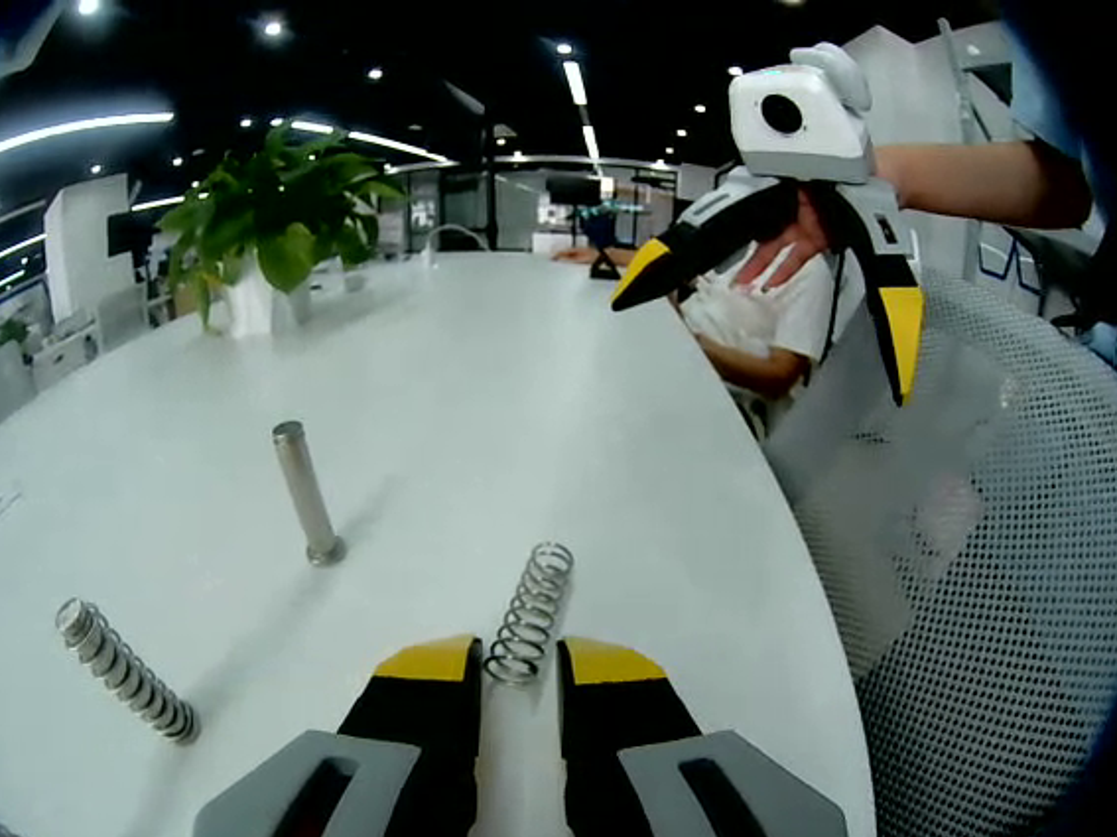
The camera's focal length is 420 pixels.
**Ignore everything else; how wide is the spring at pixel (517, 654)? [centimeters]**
1.6 cm, roughly.

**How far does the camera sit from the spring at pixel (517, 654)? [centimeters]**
About 12.0 cm from the camera.

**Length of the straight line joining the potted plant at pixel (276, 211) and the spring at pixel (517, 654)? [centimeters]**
It comes to 52.0 cm.

